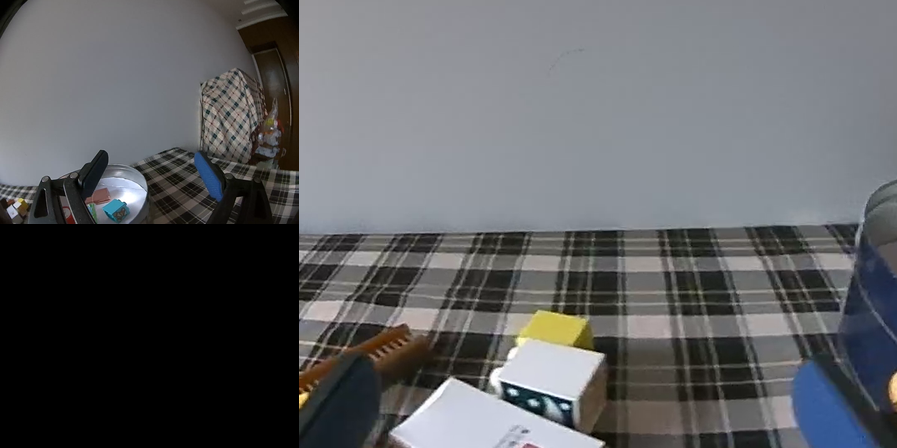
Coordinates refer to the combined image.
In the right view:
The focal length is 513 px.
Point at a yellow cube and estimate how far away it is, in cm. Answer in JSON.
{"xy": [557, 331], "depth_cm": 23.8}
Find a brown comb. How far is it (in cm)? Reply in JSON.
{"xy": [407, 352], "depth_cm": 24.4}
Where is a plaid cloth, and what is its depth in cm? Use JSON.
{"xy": [682, 295], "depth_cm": 30.8}
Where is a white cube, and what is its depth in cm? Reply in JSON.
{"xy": [553, 383], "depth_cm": 20.0}
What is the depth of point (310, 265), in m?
0.352
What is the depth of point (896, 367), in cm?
18.5
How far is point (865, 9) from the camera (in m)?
0.319
